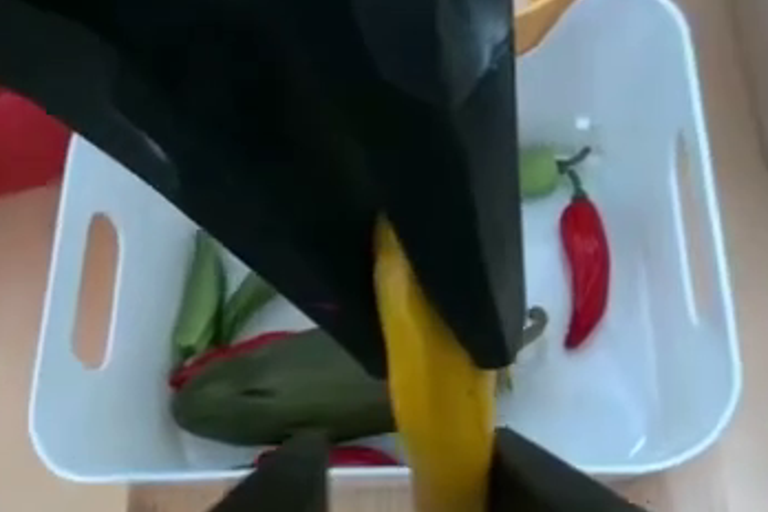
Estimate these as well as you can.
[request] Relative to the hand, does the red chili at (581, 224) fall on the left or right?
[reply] right
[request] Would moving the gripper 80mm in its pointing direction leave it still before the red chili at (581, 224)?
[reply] yes
